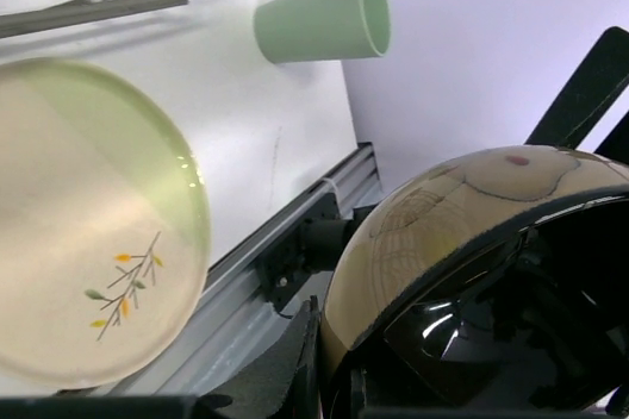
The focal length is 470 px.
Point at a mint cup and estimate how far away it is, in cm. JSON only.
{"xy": [334, 18], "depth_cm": 44.8}
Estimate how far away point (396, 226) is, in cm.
11.1
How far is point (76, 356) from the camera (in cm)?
29.9
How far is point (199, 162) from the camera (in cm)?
41.5
